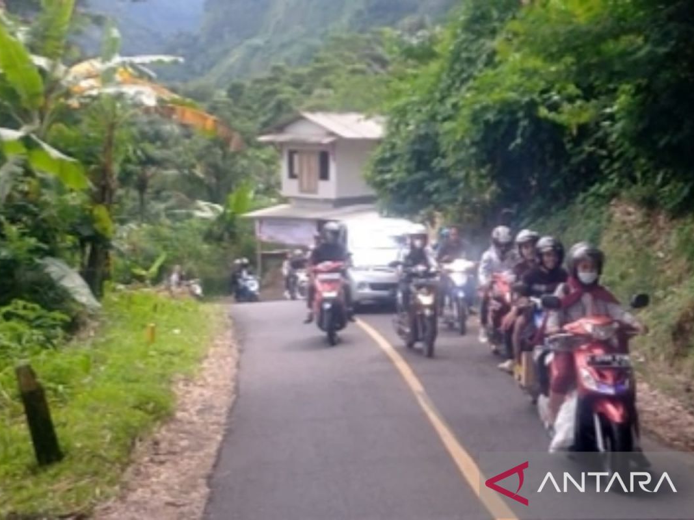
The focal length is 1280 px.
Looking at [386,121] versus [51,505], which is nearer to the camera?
[51,505]

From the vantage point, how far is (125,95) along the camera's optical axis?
58.6 ft

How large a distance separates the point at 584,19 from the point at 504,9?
10.7 metres

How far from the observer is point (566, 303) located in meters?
10.2

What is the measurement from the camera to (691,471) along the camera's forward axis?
9.42 meters

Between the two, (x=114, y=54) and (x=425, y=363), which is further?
(x=114, y=54)

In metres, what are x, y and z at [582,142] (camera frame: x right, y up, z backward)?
(4.17, 2.08, -22.60)

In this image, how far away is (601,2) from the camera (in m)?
15.1

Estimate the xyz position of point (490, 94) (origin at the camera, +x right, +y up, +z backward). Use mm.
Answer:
(2504, 2896, -22319)

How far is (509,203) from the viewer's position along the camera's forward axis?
25.9 m

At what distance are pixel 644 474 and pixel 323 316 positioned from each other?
380 inches

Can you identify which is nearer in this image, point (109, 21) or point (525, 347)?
point (525, 347)

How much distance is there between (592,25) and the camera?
586 inches

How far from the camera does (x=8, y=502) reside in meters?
9.13

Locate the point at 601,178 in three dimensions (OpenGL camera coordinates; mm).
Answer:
(4465, 1433, -22376)

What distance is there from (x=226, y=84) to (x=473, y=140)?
38957 millimetres

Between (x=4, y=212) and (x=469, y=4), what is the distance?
12.0 meters

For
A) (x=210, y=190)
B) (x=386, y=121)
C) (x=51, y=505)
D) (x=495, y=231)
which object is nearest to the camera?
(x=51, y=505)

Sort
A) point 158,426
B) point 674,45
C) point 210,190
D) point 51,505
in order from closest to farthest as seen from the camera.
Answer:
1. point 51,505
2. point 158,426
3. point 674,45
4. point 210,190

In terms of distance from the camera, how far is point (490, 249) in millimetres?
18511

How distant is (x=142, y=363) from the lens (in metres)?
14.7

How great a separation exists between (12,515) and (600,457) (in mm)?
4156

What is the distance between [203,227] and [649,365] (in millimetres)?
29646
